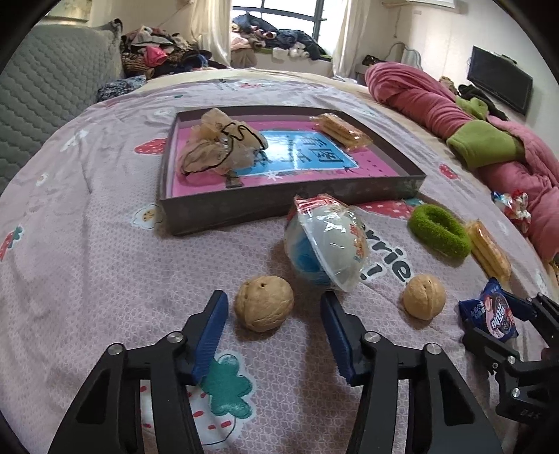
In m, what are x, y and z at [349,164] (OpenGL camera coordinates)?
(0.097, 0.099, -0.261)

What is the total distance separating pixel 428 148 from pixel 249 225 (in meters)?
0.510

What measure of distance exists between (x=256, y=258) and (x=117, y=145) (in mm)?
301

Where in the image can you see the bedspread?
[87, 279]

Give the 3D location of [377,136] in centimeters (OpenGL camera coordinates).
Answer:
(16.4, 16.7, -29.3)

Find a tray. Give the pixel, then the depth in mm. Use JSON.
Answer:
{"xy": [280, 204], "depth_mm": 179}

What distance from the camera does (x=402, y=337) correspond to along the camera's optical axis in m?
0.112

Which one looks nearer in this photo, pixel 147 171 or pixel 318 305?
pixel 318 305

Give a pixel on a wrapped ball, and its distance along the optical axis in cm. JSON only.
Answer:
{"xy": [327, 244], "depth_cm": 11.2}

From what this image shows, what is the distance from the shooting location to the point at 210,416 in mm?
75

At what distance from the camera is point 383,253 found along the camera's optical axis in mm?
165

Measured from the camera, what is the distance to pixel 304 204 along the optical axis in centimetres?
13.0

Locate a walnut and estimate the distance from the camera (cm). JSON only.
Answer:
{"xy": [264, 303], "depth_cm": 10.5}

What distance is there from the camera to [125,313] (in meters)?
0.104

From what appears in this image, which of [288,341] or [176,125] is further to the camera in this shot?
[176,125]

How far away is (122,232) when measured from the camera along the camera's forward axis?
0.148 m

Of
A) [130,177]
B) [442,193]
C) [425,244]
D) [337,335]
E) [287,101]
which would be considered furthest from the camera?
[287,101]

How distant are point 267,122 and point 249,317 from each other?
0.327 metres

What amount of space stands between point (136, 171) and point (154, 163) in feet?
0.084

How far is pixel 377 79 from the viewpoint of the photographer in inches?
26.59

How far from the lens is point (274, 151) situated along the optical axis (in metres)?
0.257
